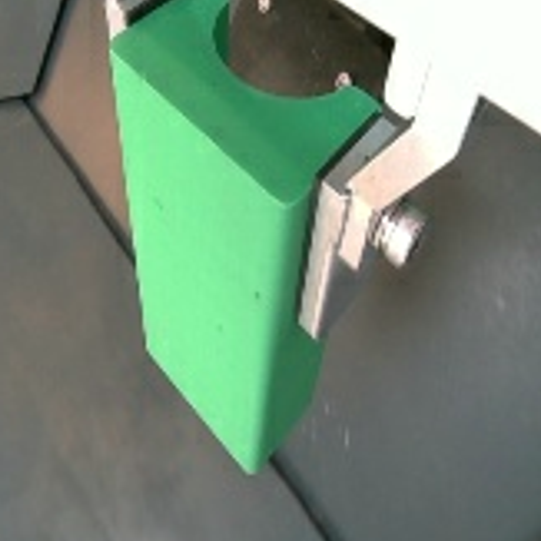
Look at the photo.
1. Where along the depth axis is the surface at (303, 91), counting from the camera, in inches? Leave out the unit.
14
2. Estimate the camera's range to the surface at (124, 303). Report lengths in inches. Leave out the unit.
17
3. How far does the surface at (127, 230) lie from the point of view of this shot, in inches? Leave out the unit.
18
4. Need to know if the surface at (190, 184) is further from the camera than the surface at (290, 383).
No.
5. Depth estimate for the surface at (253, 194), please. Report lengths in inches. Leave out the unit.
4
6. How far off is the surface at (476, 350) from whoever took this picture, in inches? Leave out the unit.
13
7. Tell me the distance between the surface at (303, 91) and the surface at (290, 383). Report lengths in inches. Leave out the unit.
9
